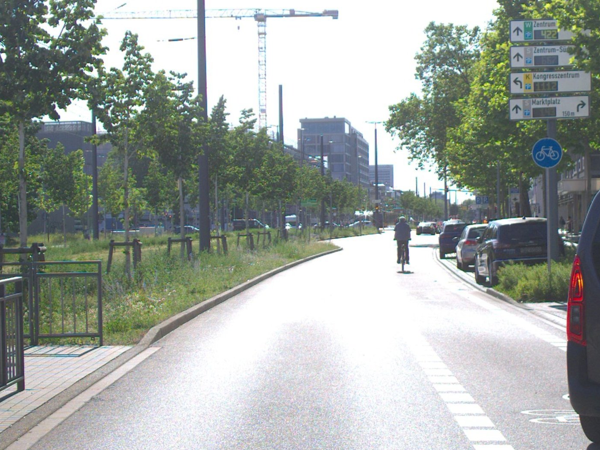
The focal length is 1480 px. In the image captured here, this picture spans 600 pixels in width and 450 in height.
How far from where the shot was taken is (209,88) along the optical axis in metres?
40.1

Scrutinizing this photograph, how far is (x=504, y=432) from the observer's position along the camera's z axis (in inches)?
408

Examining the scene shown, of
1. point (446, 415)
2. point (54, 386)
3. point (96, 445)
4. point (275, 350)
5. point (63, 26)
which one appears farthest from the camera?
point (63, 26)

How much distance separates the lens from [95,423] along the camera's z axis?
10633 mm

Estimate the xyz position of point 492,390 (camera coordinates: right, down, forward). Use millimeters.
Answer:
(1681, 1438, 12844)

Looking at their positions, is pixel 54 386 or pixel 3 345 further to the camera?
pixel 54 386

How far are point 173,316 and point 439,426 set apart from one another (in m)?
10.4

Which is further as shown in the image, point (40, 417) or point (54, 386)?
point (54, 386)

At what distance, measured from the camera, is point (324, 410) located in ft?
37.3

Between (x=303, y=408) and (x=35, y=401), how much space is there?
2.13 meters

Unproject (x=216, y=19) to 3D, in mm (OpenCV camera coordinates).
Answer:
(-2583, -6318, 45663)

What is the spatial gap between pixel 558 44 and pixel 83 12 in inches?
824

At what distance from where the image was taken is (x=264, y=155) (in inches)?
2420

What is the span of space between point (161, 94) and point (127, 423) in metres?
20.1

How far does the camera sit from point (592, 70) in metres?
32.2

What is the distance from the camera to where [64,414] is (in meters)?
11.1

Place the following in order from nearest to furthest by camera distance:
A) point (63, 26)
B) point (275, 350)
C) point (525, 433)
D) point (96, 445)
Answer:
1. point (96, 445)
2. point (525, 433)
3. point (275, 350)
4. point (63, 26)

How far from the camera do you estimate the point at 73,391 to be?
1255 cm

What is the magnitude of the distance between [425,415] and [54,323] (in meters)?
8.64

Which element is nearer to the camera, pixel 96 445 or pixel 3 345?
pixel 96 445

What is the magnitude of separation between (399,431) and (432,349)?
21.6 ft

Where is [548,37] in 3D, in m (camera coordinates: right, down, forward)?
(5.47, -4.09, 32.41)

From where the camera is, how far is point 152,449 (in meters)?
9.55
